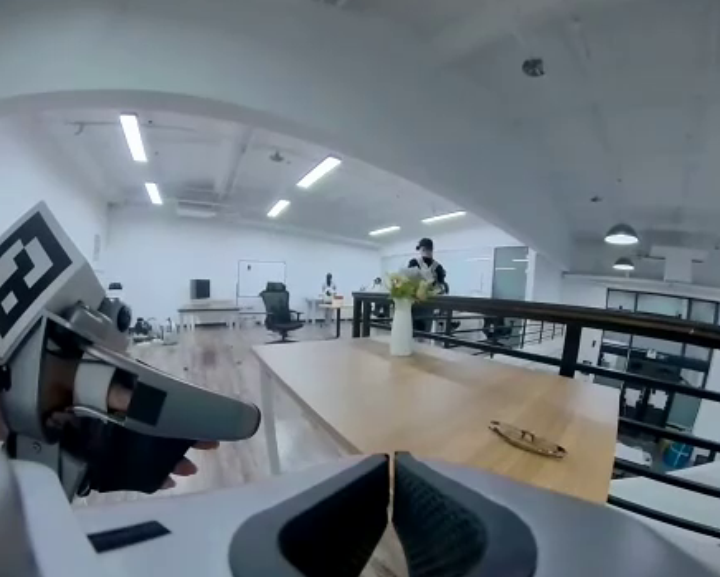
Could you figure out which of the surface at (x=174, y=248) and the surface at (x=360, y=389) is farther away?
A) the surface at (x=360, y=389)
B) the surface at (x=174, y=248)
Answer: B
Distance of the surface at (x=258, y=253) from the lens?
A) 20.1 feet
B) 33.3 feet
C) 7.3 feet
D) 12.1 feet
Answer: A
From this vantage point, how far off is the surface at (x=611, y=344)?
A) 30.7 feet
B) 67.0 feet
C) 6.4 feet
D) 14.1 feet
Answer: D
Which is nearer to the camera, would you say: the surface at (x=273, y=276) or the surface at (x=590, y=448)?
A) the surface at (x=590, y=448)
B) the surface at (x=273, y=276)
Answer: A
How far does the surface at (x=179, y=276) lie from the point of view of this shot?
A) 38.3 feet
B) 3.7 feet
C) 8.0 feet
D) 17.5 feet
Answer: D
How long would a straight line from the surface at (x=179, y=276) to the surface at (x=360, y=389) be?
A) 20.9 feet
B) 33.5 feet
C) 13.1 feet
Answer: A
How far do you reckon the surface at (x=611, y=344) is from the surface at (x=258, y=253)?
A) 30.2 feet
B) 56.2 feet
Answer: A
